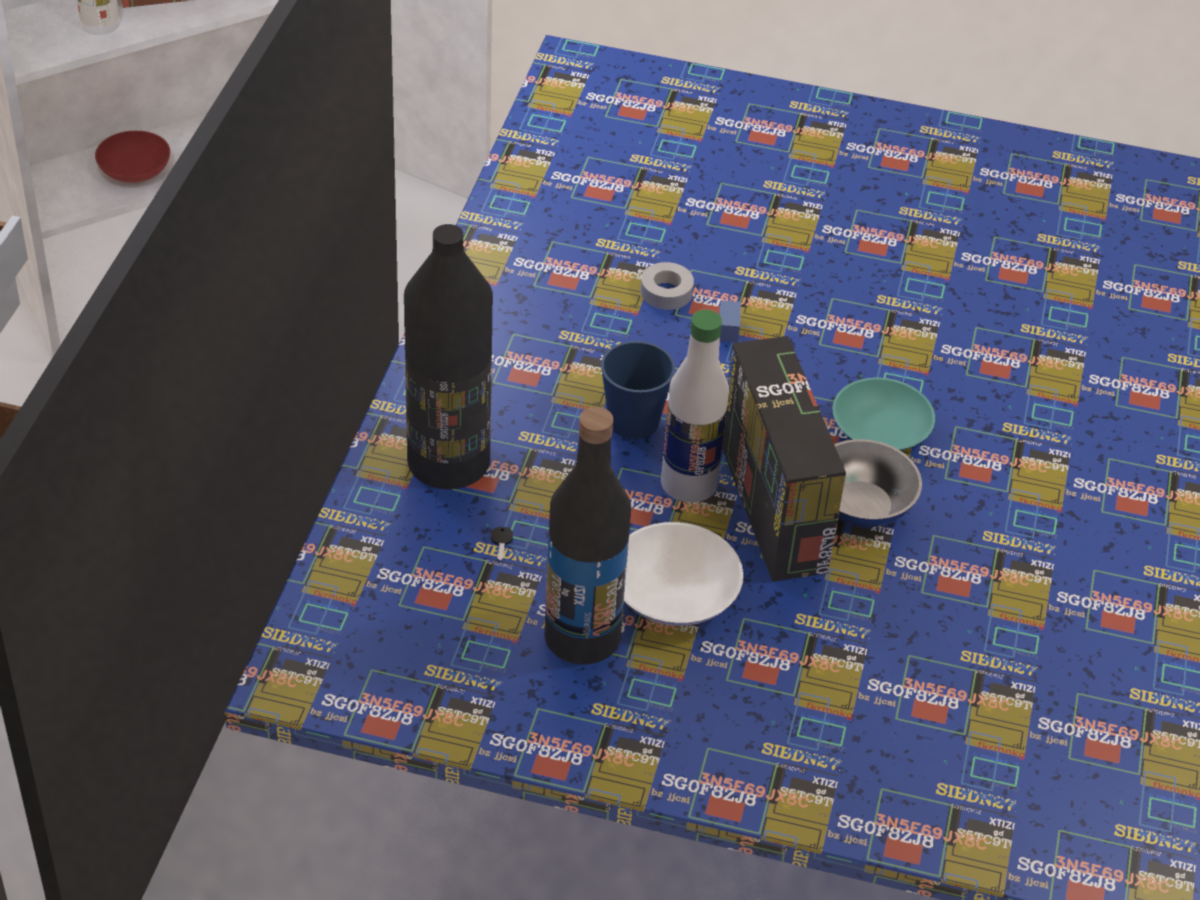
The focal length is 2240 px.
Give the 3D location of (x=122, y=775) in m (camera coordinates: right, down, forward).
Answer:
(-0.543, 0.370, 2.549)

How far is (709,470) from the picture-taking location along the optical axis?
2.319 metres

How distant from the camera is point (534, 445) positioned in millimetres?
2394

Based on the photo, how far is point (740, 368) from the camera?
228.4 centimetres

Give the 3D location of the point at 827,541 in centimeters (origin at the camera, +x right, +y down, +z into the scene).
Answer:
(22.8, 9.2, 224.7)

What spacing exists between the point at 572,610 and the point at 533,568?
149 mm

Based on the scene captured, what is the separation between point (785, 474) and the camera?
2172 millimetres

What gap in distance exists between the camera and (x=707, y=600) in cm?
224.7

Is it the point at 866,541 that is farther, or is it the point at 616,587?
the point at 866,541

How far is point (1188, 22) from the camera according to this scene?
4.131m

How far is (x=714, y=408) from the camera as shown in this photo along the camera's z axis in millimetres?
2253

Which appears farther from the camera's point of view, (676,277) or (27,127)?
(27,127)

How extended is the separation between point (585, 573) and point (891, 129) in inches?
37.96

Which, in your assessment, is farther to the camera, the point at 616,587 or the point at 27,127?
the point at 27,127

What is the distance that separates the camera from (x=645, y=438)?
2409 mm

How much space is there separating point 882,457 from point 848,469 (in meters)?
0.038

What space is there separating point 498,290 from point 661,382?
266mm
